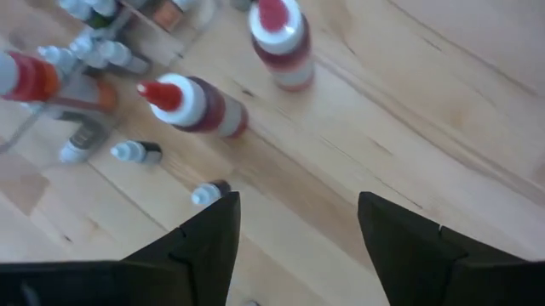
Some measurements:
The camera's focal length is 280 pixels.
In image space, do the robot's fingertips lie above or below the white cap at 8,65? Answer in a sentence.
In the picture, the robot's fingertips are below the white cap at 8,65.
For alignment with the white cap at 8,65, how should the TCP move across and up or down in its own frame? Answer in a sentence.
Move 18.0 cm left and 4.8 cm up.
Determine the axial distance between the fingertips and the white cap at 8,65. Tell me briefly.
8.8 cm forward.
